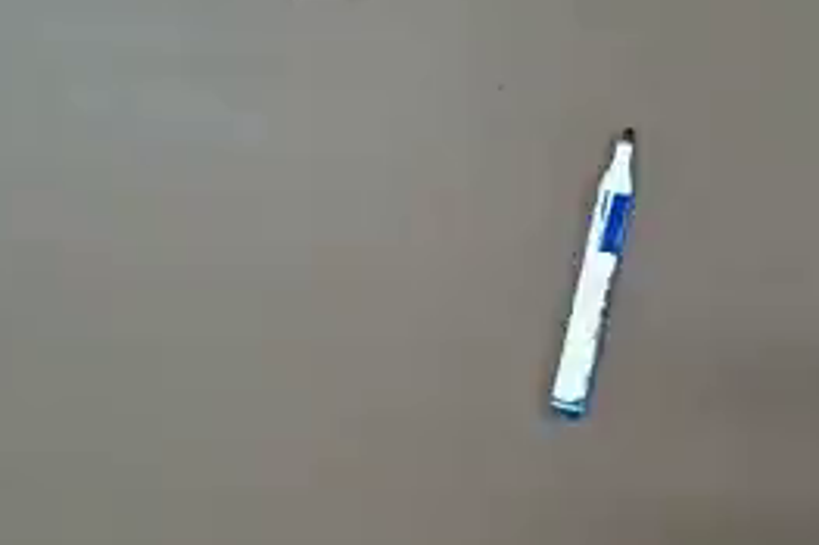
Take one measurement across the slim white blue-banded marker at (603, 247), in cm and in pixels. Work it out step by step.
Real size ≈ 13.5 cm
Endpoints: (565, 415), (630, 130)
Size in pixels = √((630 − 565)² + (415 − 130)²) = 292 px
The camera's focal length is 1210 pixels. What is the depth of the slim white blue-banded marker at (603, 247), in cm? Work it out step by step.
Distance from the camera = focal length × real size / size in pixels = 1210 × 13.5 / 292 = 55.9 cm
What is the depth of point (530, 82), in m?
0.557
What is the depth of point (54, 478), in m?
0.573
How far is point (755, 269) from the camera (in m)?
0.569
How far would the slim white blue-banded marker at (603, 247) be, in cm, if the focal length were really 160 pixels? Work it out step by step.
Distance from the camera = focal length × real size / size in pixels = 160 × 13.5 / 292 = 7.4 cm
